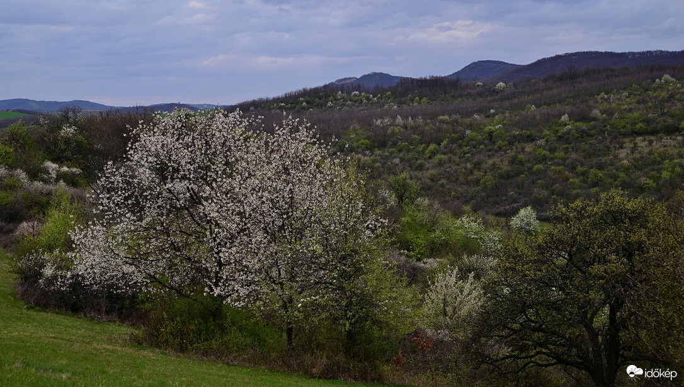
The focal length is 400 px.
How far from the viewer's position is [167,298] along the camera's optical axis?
2147 cm

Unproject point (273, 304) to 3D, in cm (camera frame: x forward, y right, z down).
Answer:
(1700, -294, 477)

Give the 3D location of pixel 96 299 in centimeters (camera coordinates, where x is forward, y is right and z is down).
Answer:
(2508, -1556, 671)

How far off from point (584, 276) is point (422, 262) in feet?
75.4

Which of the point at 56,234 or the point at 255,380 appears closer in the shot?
the point at 255,380

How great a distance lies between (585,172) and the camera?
65.8 metres

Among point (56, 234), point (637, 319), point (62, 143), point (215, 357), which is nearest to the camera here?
point (637, 319)

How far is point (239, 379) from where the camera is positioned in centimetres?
1424

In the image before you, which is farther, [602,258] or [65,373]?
[602,258]

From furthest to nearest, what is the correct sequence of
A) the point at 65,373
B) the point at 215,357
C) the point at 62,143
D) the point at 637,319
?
the point at 62,143 > the point at 215,357 > the point at 637,319 > the point at 65,373

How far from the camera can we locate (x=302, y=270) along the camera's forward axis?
16.8 metres

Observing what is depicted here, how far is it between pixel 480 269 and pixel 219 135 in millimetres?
24484

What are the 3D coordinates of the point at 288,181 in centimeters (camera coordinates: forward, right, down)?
(2012, -271, -61)

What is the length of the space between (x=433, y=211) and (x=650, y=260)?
33.2 metres

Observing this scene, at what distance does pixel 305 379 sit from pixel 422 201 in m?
35.5

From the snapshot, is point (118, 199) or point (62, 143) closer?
point (118, 199)

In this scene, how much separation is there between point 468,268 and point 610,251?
20088 millimetres

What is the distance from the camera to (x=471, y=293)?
1093 inches

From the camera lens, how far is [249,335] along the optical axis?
1953cm

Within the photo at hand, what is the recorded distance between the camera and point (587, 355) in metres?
16.1

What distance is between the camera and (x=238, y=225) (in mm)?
19531

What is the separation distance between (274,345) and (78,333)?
9.35m

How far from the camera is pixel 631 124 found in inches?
3000
